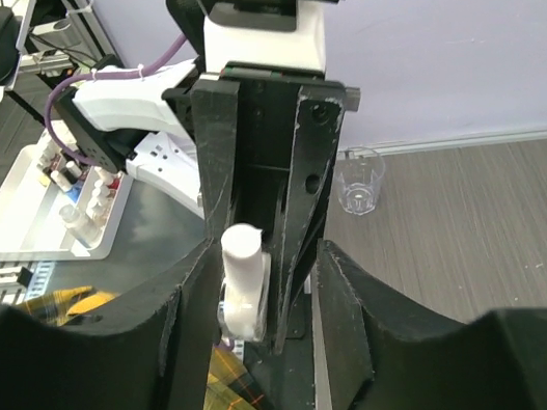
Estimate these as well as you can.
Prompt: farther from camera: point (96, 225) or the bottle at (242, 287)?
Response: point (96, 225)

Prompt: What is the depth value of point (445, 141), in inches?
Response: around 29.6 inches

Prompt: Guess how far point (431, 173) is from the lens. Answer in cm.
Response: around 70.7 centimeters

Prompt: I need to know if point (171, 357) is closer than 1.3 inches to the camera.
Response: nope

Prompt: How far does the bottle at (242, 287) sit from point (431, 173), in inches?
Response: around 24.3 inches

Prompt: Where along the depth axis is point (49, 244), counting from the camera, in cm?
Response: around 71.8 centimeters

